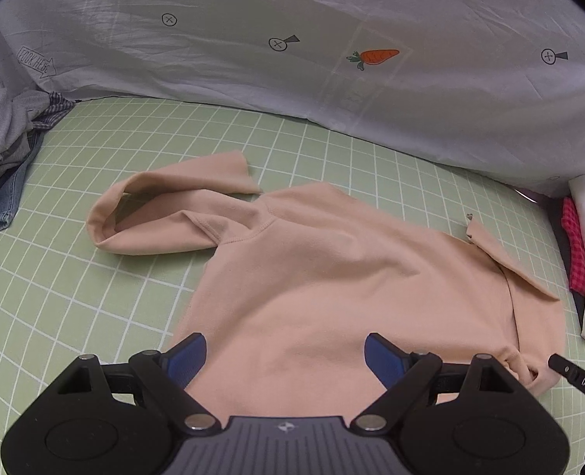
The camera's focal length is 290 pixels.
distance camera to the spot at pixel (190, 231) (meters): 0.267
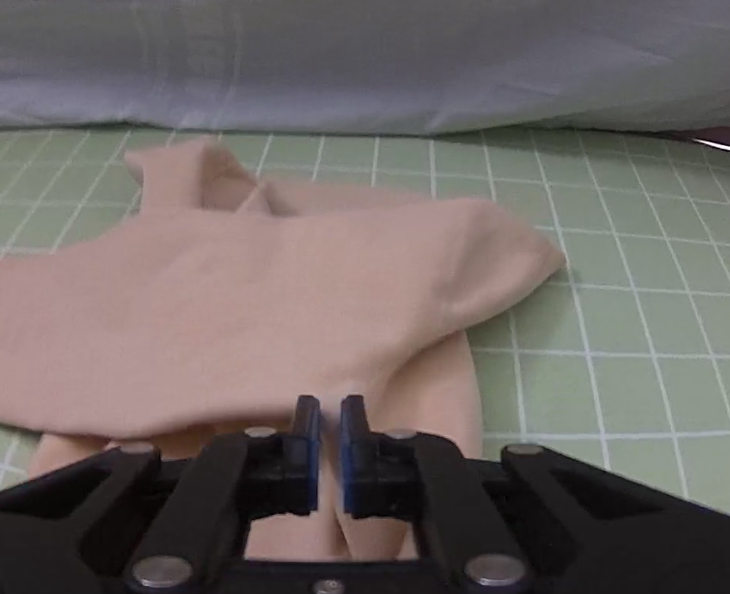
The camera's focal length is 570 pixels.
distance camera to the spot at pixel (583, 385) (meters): 0.256
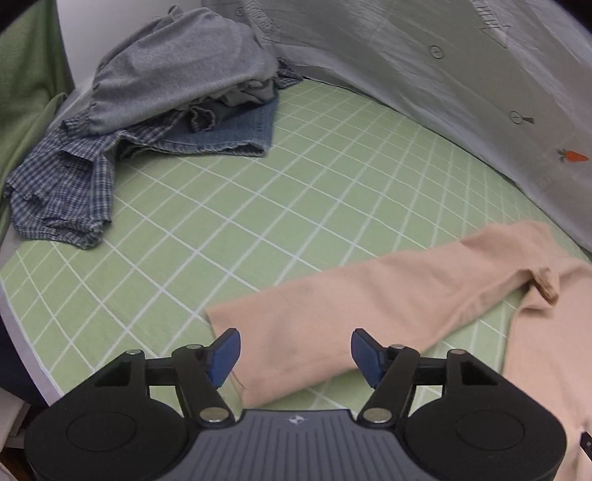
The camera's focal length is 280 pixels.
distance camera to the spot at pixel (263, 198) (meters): 0.284
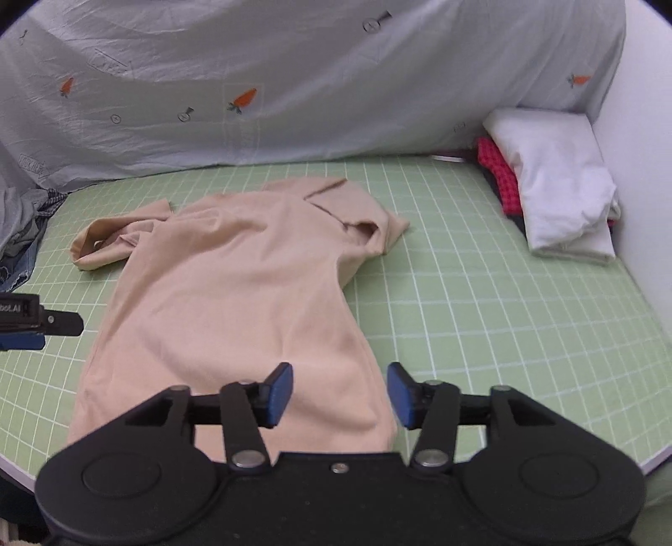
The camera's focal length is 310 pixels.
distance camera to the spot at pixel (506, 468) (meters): 0.048
